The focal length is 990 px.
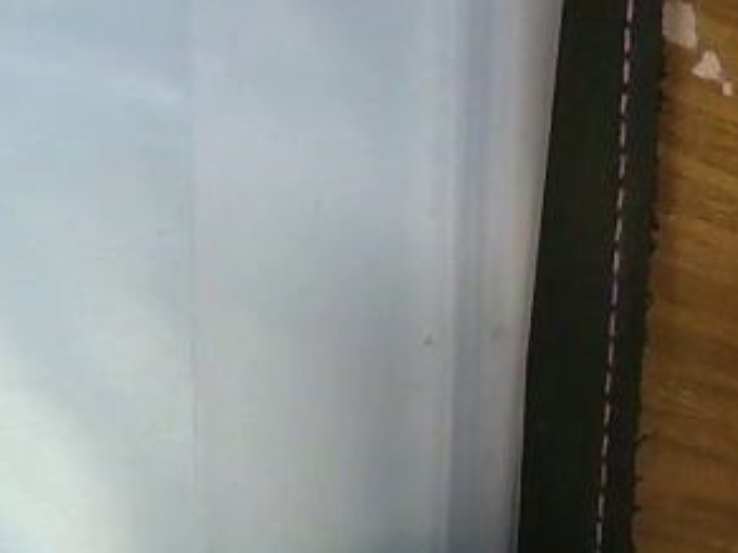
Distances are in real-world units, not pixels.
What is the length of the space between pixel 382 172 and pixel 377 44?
11 mm

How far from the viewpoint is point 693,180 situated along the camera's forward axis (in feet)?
0.320

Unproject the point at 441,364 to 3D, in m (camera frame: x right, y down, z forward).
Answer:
(0.007, 0.008, 0.089)

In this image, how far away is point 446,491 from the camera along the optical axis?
9.0cm

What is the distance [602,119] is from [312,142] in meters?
0.029

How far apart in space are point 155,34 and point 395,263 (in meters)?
0.030

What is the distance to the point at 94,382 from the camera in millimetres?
94

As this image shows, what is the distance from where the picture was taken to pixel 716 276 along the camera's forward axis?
3.83 inches

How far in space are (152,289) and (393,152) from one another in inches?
0.99

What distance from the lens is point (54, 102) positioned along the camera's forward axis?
9.4 centimetres

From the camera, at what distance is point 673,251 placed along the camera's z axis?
0.098 meters

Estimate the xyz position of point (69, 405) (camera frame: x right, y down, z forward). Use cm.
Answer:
(-2.8, 1.2, 9.4)

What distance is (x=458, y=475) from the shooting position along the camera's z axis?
0.295 ft

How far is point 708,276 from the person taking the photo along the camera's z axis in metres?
0.097

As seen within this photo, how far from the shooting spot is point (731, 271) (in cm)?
9.7

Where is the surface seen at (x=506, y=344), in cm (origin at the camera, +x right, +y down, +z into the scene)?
(1.3, 0.6, 8.9)
